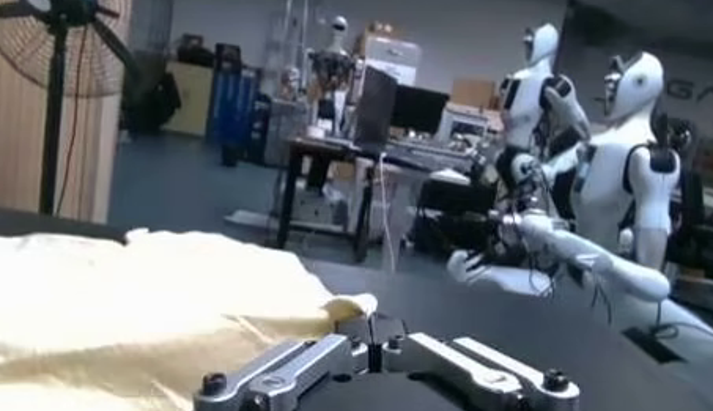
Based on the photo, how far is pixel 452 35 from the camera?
6952 millimetres

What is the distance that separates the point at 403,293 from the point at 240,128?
21.198ft

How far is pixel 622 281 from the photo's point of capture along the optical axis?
56.53 inches

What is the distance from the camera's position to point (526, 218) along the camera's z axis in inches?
58.97

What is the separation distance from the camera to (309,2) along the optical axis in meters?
6.665

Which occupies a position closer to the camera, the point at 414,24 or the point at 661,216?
the point at 661,216

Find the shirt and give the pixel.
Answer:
(73, 314)

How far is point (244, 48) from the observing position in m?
6.832

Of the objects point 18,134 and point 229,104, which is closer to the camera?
point 18,134

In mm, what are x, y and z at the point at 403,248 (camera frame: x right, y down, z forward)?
(355, 322, 3941)

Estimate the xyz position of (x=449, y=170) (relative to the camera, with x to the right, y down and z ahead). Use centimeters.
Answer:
(29.8, -11.1, 167.5)

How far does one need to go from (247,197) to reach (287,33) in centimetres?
321.3

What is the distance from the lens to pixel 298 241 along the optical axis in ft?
11.339

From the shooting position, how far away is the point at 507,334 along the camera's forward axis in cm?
45.6

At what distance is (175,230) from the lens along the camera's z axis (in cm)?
317.1

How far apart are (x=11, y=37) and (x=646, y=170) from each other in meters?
1.814

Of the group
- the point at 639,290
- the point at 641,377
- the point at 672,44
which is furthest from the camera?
the point at 672,44

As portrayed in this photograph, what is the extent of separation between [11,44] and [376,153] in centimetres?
108.1
